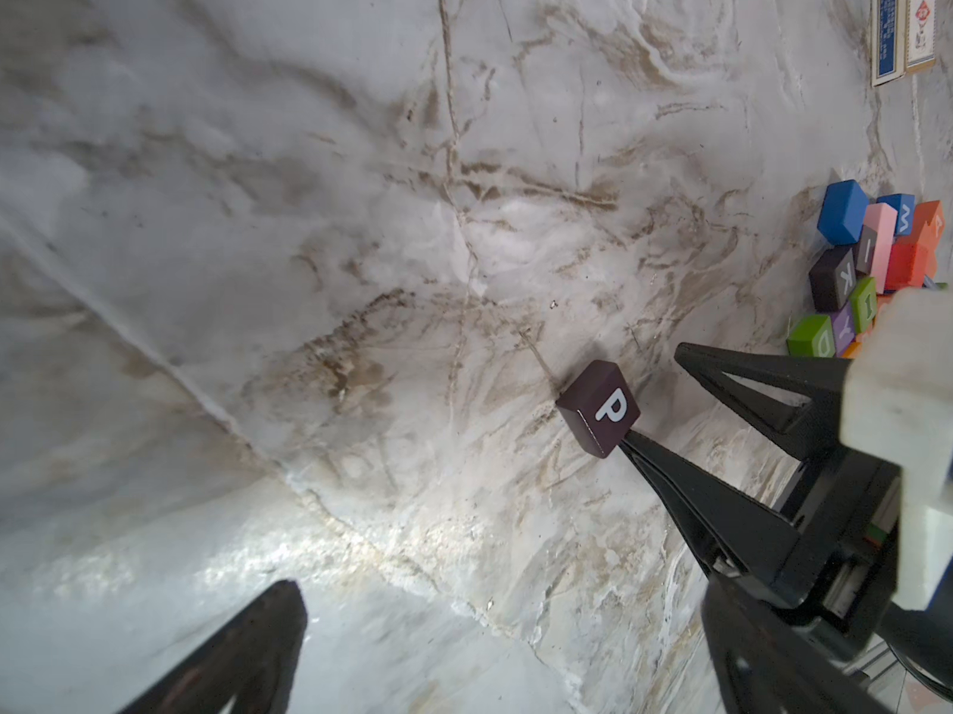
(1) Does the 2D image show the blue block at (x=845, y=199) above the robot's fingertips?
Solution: yes
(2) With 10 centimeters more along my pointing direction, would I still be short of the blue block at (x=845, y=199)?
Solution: yes
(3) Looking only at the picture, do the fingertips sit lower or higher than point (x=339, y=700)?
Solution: higher
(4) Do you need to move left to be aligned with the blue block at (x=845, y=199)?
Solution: no
